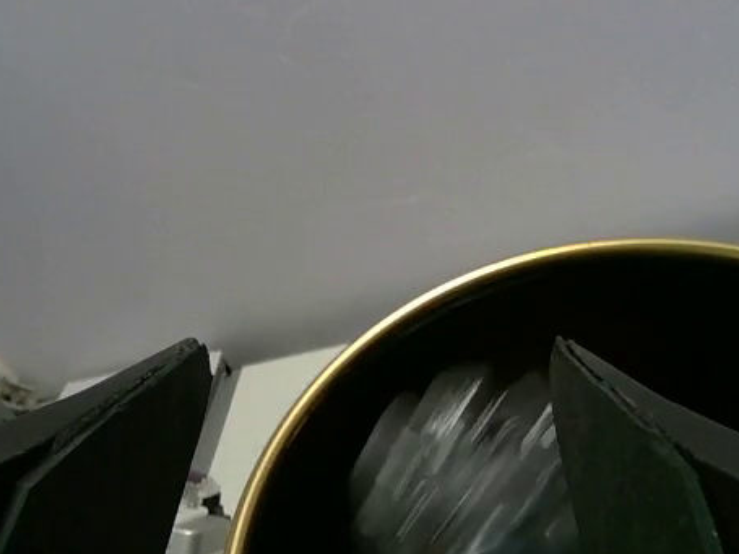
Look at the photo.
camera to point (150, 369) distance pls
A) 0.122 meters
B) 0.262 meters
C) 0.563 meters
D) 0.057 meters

A)

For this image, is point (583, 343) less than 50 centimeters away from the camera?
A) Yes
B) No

A)

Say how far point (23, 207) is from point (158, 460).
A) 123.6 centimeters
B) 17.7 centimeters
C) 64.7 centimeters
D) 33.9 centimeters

C)

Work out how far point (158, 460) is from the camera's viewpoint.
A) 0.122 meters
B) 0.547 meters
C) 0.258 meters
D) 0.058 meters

A)

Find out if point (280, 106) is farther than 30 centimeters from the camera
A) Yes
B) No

A)

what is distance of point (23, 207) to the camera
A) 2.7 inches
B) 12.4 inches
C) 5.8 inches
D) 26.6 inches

D)

